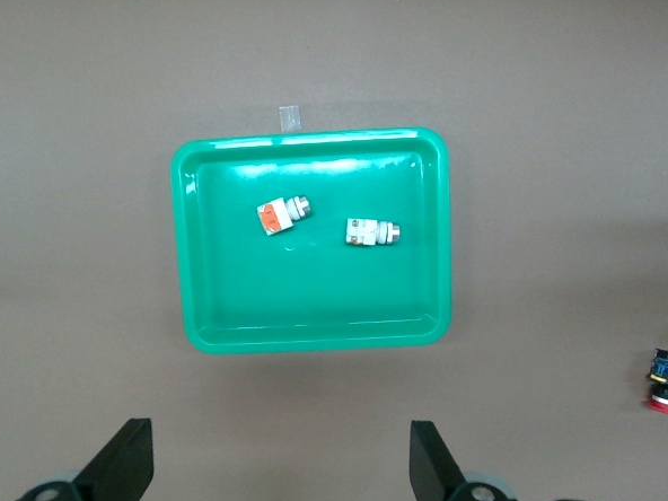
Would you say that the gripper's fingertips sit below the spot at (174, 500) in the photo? no
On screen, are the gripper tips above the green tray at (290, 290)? no
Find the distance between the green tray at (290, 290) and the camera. 56.4 cm
